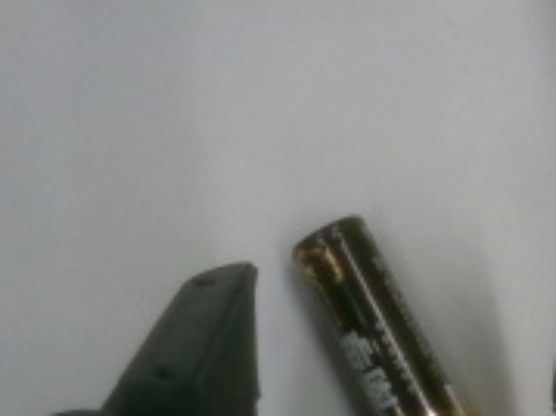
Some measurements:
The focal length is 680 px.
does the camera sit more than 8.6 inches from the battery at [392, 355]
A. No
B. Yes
A
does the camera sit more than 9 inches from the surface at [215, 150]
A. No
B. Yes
A
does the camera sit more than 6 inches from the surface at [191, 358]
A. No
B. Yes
A
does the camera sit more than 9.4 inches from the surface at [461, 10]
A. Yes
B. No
B
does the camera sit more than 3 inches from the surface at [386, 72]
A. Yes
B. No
A
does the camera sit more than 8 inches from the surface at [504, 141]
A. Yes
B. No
B
